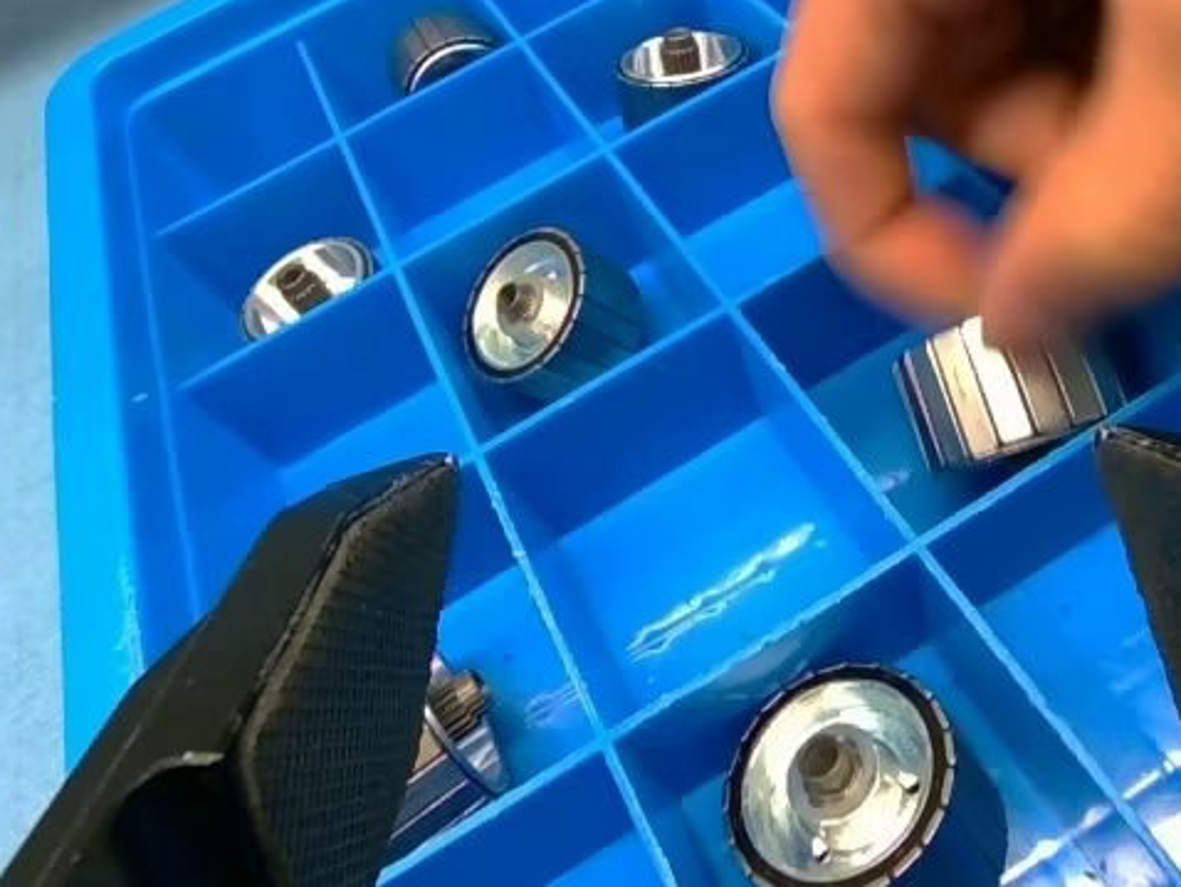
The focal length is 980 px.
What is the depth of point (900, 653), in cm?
16.1
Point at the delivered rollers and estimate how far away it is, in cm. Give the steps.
Location: (539, 305)
Opposite edges: (471, 357), (621, 267)
Apparent size = √((621 - 471)² + (357 - 267)²) = 175 px
Real size ≈ 3.8 cm
Depth = focal length × real size / apparent size = 980 × 3.8 / 175 = 21.3 cm
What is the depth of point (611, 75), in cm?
26.3
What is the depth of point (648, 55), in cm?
24.7
